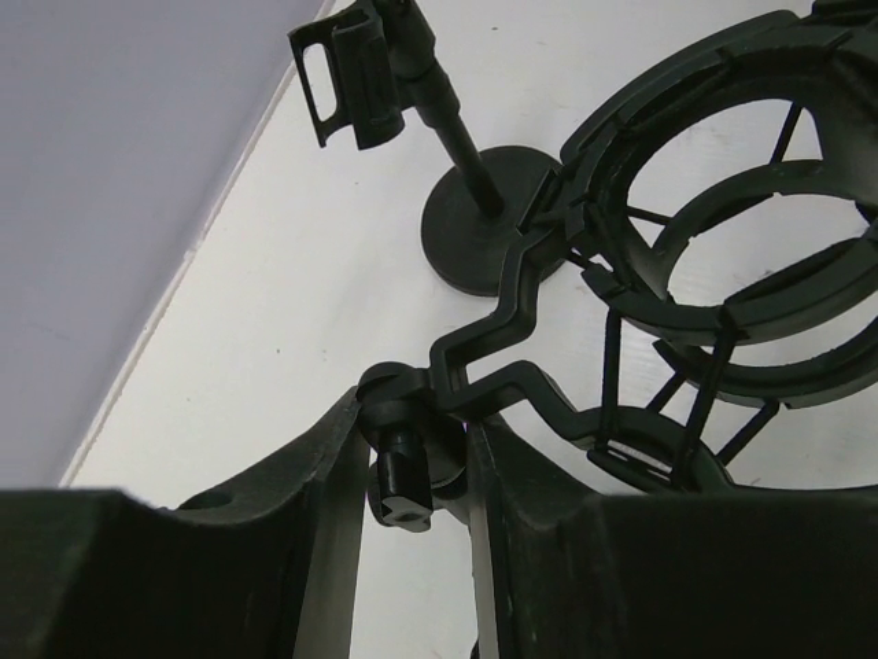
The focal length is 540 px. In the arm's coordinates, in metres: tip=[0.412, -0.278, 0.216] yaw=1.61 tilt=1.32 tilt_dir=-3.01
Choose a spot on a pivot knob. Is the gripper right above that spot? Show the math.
Pivot knob: pixel (406, 460)
Where the gripper would land: (419, 403)
Gap right in the image ≈ 0.007 m, ignoring height (the point only appears left of the landing spot because of the viewpoint)
Gap up in the image ≈ -0.020 m
Image right, in the arm's axes = (cos(yaw), sin(yaw)) = (cos(1.61), sin(1.61)) = (-0.039, 0.999)
Image up, in the arm's axes = (-sin(yaw), cos(yaw)) = (-0.999, -0.039)
Move = gap right × image right + gap up × image up = 0.007 × (-0.039, 0.999) + (-0.020) × (-0.999, -0.039) = (0.020, 0.008) m
New position = tip + move = (0.412, -0.278) + (0.020, 0.008) = (0.432, -0.270) m
Length of the move = √(0.020² + 0.008²) = 0.022 m
Lined up (within 0.02 m)? 0.022 ≥ 0.02, so no
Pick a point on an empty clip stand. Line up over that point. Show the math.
Empty clip stand: pixel (360, 72)
Where the gripper would land: (419, 403)
Gap right in the image ≈ -0.024 m
Gap up in the image ≈ 0.135 m
Image right, in the arm's axes = (cos(yaw), sin(yaw)) = (cos(1.61), sin(1.61)) = (-0.039, 0.999)
Image up, in the arm's axes = (-sin(yaw), cos(yaw)) = (-0.999, -0.039)
Move = gap right × image right + gap up × image up = -0.024 × (-0.039, 0.999) + 0.135 × (-0.999, -0.039) = (-0.134, -0.029) m
New position = tip + move = (0.412, -0.278) + (-0.134, -0.029) = (0.278, -0.307) m
Length of the move = √((-0.134)² + (-0.029)²) = 0.137 m
Lined up before moving (within 0.02 m)? 0.137 ≥ 0.02, so no
